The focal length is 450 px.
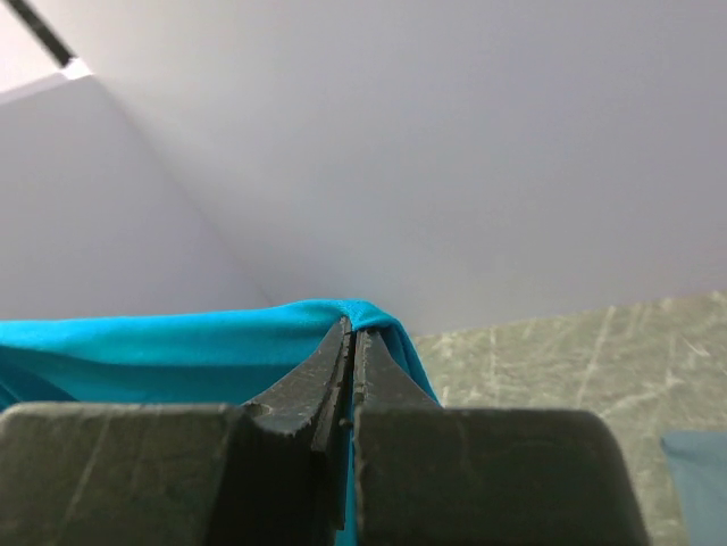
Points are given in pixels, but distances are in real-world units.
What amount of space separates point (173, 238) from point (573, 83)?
88.2 centimetres

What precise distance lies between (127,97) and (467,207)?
0.779 meters

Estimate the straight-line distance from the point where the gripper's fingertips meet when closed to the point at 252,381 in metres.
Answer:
0.050

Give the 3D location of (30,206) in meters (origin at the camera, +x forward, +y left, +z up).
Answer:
(0.819, 0.634, 0.119)

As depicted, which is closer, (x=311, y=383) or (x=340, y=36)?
(x=311, y=383)

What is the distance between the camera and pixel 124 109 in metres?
1.002

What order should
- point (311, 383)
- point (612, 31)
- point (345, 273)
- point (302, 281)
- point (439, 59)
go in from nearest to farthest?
point (311, 383) → point (612, 31) → point (439, 59) → point (345, 273) → point (302, 281)

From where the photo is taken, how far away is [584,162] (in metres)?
0.711

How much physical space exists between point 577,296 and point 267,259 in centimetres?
72.1

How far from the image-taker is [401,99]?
759mm

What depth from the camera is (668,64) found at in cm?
59.7

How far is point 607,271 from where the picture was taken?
0.812 m

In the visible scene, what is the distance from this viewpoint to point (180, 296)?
1031 mm

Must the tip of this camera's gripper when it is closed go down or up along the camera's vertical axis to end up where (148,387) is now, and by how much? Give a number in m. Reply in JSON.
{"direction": "down", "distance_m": 0.029}

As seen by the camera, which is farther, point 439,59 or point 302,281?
point 302,281

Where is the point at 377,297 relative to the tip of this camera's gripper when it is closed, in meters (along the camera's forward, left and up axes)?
(0.918, -0.018, -0.045)

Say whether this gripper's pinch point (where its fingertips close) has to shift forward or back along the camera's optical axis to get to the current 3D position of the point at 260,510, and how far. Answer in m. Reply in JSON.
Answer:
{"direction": "back", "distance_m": 0.106}

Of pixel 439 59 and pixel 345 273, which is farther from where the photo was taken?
pixel 345 273

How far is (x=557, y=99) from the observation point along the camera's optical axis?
67.2 cm

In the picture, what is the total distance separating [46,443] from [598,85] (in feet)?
2.481

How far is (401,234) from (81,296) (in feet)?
2.111

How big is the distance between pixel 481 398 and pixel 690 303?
397mm

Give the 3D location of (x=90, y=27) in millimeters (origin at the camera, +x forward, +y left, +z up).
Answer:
(901, 575, 494)

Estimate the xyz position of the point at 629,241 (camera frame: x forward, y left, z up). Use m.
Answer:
(0.763, -0.443, 0.050)

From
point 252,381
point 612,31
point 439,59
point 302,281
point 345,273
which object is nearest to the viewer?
point 252,381

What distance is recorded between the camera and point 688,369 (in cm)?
66.9

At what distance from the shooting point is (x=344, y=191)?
0.918m
